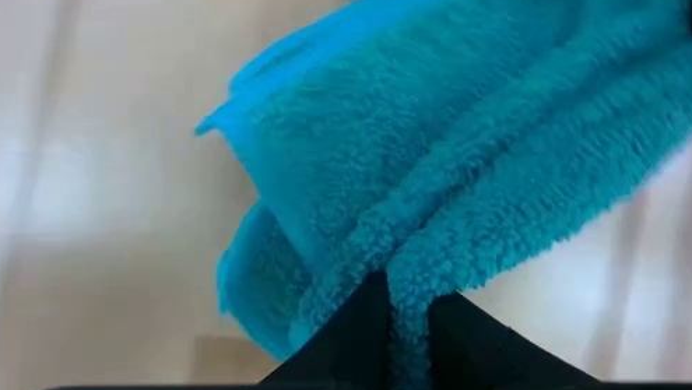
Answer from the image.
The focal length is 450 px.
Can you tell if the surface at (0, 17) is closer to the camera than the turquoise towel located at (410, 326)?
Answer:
no
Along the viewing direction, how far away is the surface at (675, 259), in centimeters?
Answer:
It's 15.7 centimeters away.
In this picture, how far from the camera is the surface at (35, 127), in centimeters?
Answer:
Somewhere near 11.3 centimeters.
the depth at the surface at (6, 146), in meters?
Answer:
Approximately 0.111 meters.
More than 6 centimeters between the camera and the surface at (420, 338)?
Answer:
yes
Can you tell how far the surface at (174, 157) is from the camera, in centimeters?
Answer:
The surface at (174, 157) sits about 12.0 centimeters away.
